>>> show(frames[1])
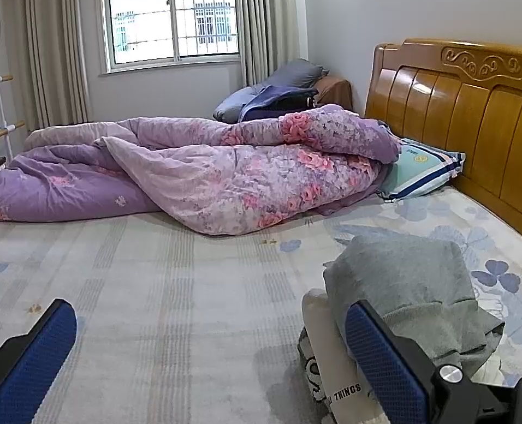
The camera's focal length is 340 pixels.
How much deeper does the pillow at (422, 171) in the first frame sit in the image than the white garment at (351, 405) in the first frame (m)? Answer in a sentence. The pillow at (422, 171) in the first frame sits 0.85 m further back.
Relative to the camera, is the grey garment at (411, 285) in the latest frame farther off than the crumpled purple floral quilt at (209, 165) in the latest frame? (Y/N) N
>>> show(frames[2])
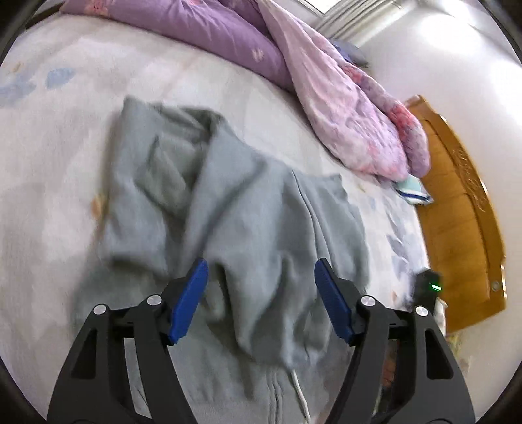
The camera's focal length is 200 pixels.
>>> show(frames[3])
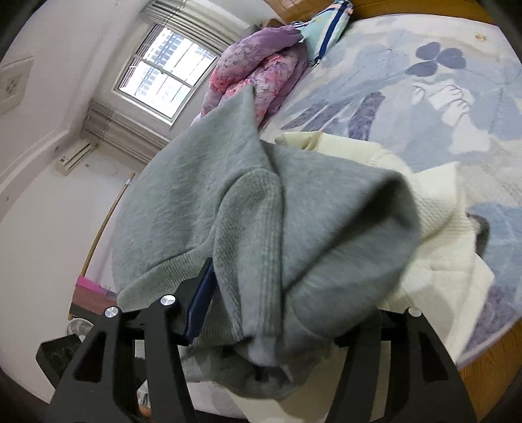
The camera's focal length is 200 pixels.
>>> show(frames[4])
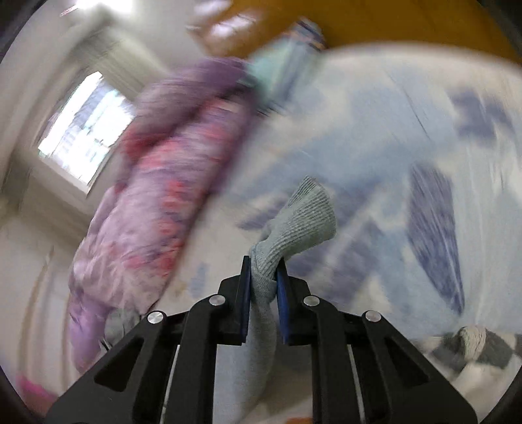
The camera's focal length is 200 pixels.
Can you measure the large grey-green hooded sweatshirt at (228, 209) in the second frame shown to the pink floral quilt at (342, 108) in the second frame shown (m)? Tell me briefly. About 0.51 m apart.
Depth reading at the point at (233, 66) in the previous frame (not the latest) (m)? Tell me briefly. Approximately 0.64 m.
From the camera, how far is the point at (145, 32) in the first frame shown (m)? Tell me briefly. Estimated at 3.10 m.
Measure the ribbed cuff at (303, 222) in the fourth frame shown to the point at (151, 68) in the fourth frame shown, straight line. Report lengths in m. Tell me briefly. About 3.27 m.
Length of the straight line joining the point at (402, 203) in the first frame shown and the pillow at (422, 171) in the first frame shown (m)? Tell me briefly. Looks like 0.19 m.
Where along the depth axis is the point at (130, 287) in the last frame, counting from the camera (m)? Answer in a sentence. The point at (130, 287) in the last frame sits about 0.47 m away.
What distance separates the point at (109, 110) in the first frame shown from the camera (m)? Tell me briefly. Depth: 3.16 m.
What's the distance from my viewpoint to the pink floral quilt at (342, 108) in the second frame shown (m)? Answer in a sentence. It's about 0.50 m away.
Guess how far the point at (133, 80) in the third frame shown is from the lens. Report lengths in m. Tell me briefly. Maybe 2.44 m.
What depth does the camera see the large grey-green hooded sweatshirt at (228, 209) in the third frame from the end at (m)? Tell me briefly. About 0.19 m.
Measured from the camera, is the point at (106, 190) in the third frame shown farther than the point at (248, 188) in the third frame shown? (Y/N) Y
